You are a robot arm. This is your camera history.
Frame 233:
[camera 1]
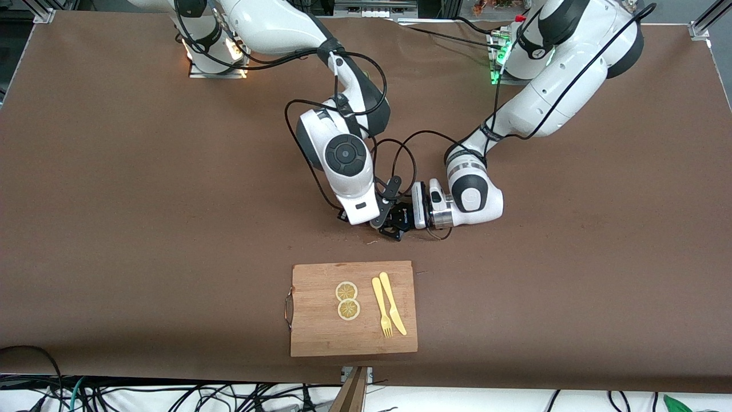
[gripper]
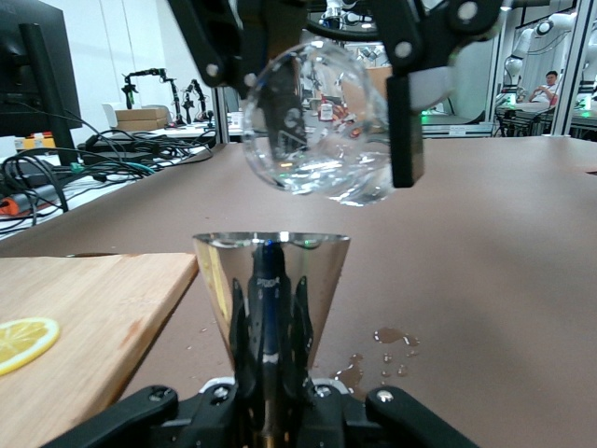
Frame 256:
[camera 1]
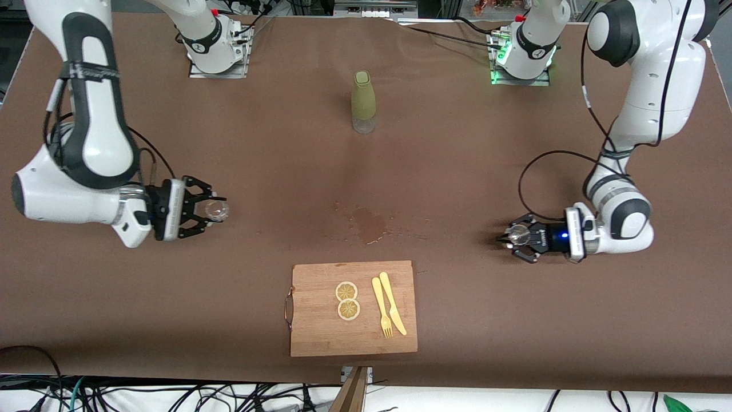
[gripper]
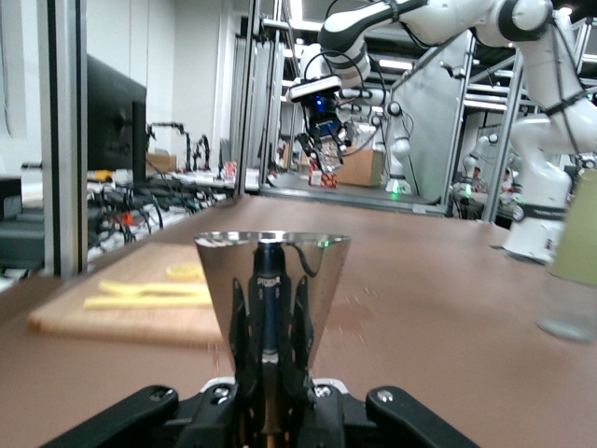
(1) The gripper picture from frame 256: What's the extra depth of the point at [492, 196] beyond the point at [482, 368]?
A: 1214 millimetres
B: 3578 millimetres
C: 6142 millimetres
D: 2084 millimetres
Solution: A
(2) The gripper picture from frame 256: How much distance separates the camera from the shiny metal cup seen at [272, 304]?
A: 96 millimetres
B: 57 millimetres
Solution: A
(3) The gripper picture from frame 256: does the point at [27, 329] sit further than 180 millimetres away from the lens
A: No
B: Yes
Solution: B
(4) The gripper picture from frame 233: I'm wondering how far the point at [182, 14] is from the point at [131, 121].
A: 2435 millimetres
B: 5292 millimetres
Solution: A
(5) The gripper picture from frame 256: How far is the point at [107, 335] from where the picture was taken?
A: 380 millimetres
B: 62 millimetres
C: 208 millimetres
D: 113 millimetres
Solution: A
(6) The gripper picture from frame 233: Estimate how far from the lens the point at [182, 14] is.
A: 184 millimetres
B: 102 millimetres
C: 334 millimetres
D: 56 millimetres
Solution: A
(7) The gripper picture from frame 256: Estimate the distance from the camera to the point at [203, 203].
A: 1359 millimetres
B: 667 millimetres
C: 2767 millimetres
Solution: A
